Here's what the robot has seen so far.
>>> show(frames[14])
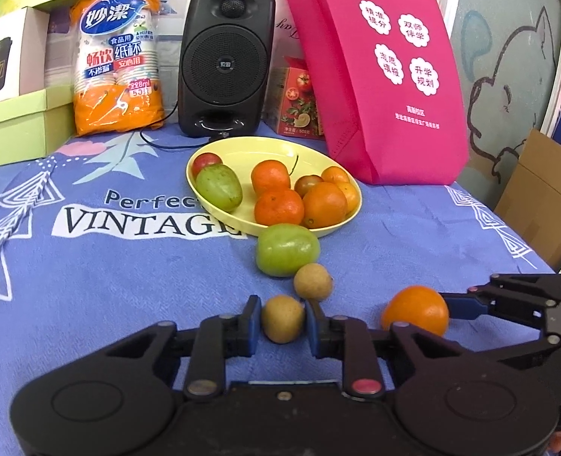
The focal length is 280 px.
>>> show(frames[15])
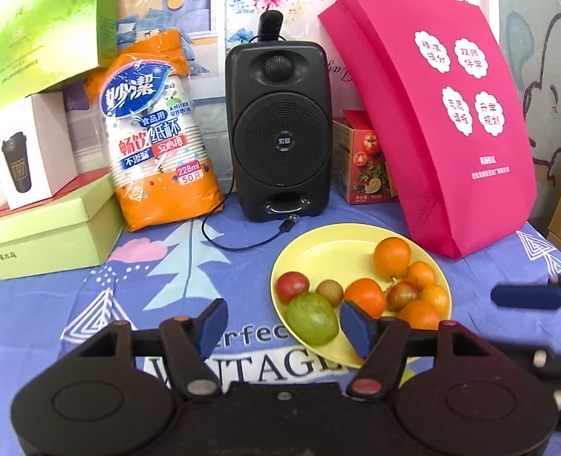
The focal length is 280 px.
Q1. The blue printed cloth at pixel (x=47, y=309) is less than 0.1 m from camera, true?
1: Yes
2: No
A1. 2

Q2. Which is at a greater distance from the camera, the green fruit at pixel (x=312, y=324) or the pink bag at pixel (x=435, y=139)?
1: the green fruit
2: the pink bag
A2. 2

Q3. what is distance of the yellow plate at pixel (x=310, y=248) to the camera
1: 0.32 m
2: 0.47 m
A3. 1

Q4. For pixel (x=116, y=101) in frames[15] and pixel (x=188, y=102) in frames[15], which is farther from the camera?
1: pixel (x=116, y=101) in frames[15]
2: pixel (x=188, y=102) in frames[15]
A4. 2

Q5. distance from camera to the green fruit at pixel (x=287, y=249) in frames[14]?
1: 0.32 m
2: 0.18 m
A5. 2

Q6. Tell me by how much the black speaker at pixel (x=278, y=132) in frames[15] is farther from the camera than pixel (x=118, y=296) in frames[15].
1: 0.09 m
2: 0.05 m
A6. 2

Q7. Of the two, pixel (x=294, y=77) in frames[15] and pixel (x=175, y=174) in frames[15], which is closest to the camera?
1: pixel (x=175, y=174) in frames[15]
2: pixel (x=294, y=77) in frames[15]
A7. 2

